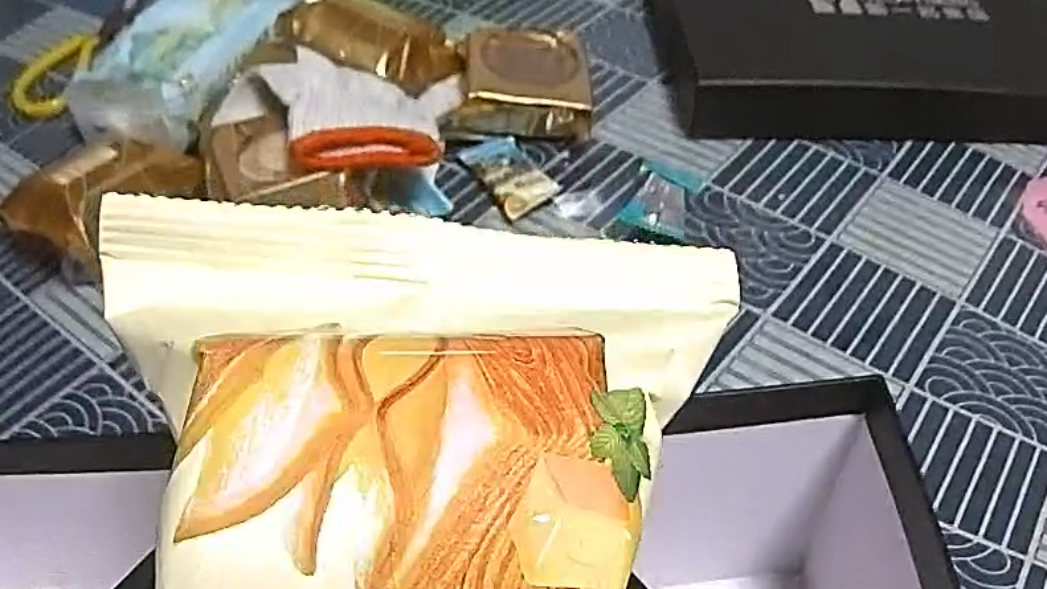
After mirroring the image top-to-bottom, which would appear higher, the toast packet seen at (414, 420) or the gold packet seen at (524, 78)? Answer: the toast packet
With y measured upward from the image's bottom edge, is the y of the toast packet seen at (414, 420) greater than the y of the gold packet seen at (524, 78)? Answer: no
